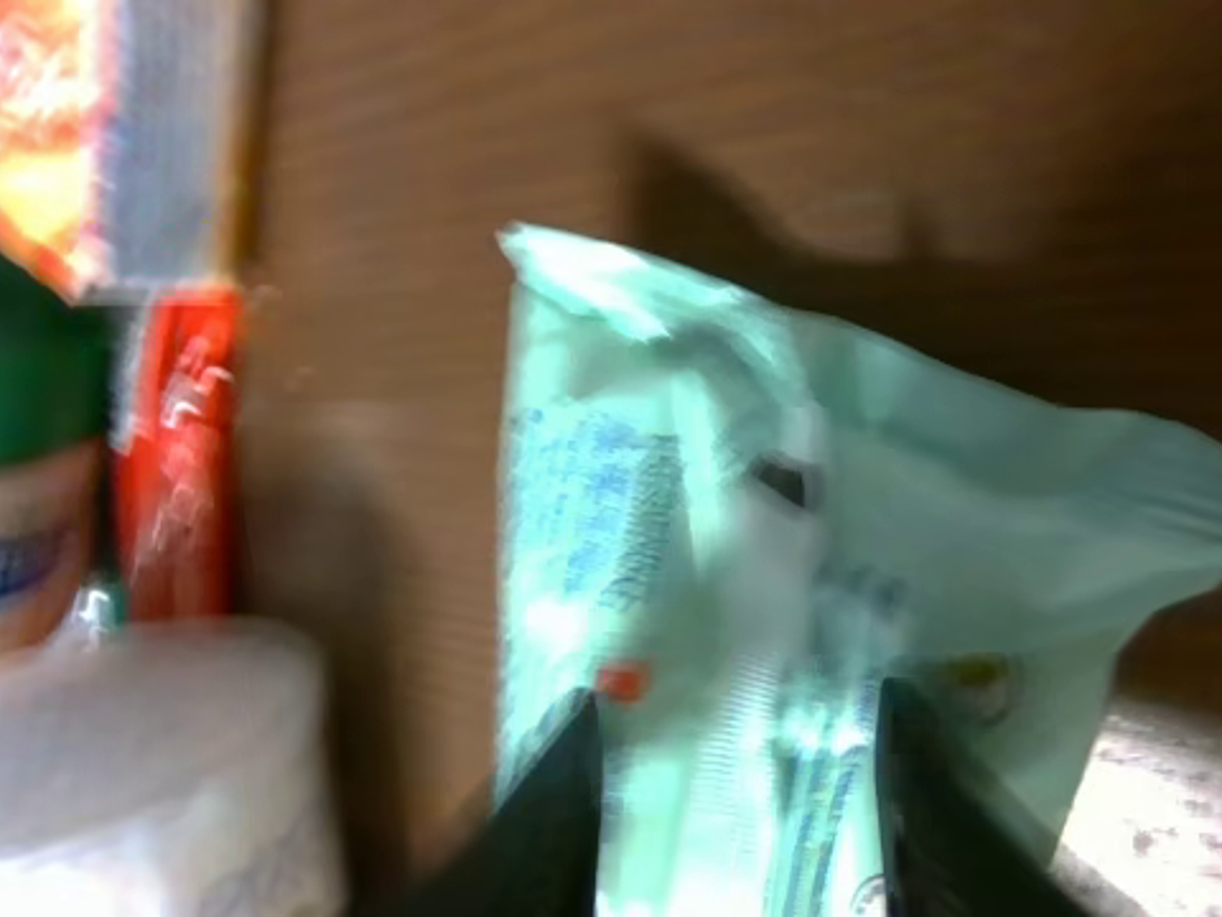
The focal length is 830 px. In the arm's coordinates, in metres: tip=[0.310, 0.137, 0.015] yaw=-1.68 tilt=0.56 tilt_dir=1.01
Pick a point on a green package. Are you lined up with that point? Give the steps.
Green package: pixel (813, 518)
Spot straight below the gripper: (721, 758)
Offset right in the picture ≈ 0.008 m
Offset up in the picture ≈ 0.028 m
Picture right, in the arm's axes = (cos(yaw), sin(yaw)) = (cos(-1.68), sin(-1.68)) = (-0.109, -0.994)
Picture up, in the arm's axes = (-sin(yaw), cos(yaw)) = (0.994, -0.109)
Move = offset right × picture right + offset up × picture up = 0.008 × (-0.109, -0.994) + 0.028 × (0.994, -0.109) = (0.027, -0.011) m
Goal = tip + move = (0.310, 0.137) + (0.027, -0.011) = (0.337, 0.126) m
Distance to move = √(0.027² + (-0.011)²) = 0.029 m
Lined up (within 0.02 m)? 0.029 ≥ 0.02, so no
